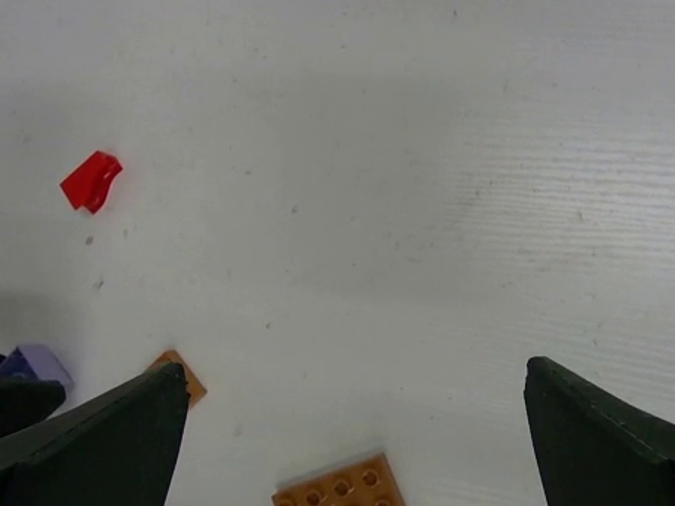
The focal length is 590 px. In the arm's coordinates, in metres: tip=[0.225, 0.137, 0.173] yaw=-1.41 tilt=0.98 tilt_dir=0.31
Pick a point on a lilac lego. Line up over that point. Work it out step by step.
Lilac lego: at (31, 359)
Where the gripper would land: (436, 360)
Gap right in the picture ≈ -0.226 m
Gap up in the picture ≈ 0.003 m
Picture right, in the arm's axes = (cos(yaw), sin(yaw)) = (cos(-1.41), sin(-1.41)) = (0.160, -0.987)
Picture up, in the arm's axes = (-sin(yaw), cos(yaw)) = (0.987, 0.160)
Move = gap right × picture right + gap up × picture up = -0.226 × (0.160, -0.987) + 0.003 × (0.987, 0.160) = (-0.033, 0.224) m
Goal = tip + move = (0.225, 0.137) + (-0.033, 0.224) = (0.192, 0.361) m
Distance to move = √((-0.033)² + 0.224²) = 0.226 m
Lined up already (within 0.02 m)? 0.226 ≥ 0.02, so no
